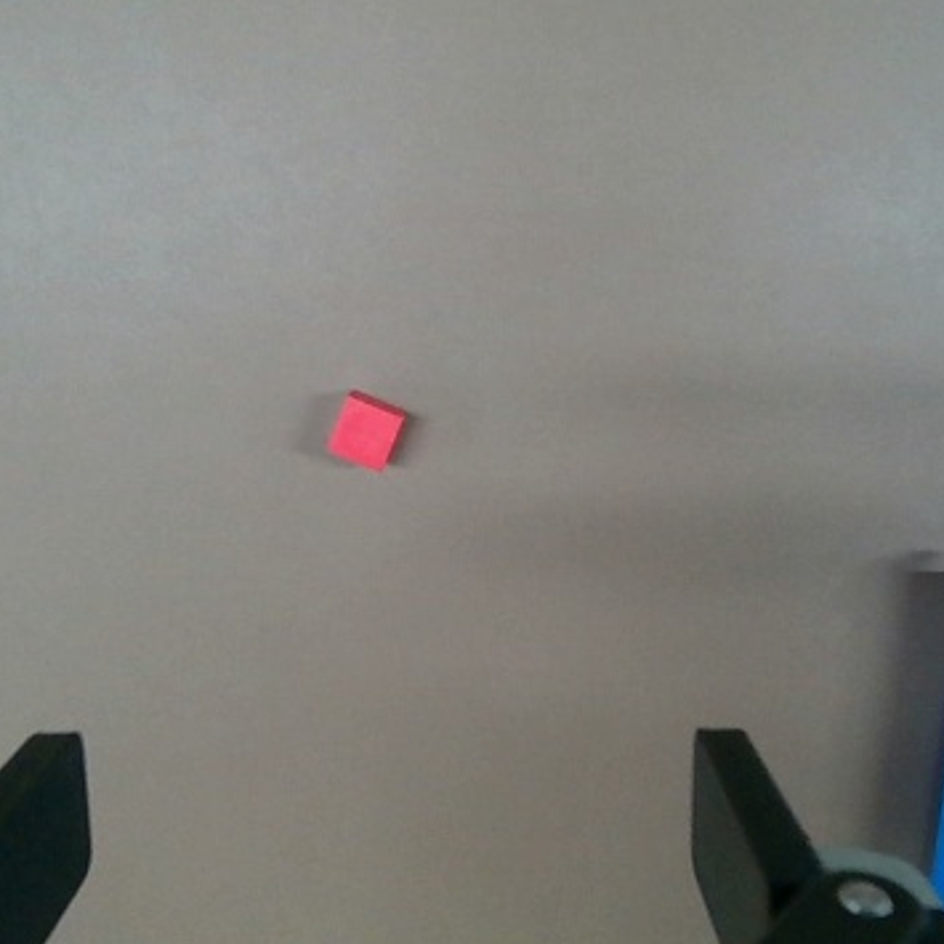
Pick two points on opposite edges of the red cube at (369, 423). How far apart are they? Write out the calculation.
Physical size ≈ 4.0 cm
Edge pixels: (354, 463), (379, 399)
Apparent size = √((379 − 354)² + (463 − 399)²) = 69 px
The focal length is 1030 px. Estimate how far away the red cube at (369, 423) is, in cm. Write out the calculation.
Depth = focal length × physical size / apparent size = 1030 × 4.0 / 69 = 59.7 cm
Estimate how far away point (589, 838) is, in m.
0.668
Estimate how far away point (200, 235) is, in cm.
61.3
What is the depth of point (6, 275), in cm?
61.3
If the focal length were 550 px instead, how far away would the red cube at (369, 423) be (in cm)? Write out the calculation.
Depth = focal length × physical size / apparent size = 550 × 4.0 / 69 = 31.9 cm
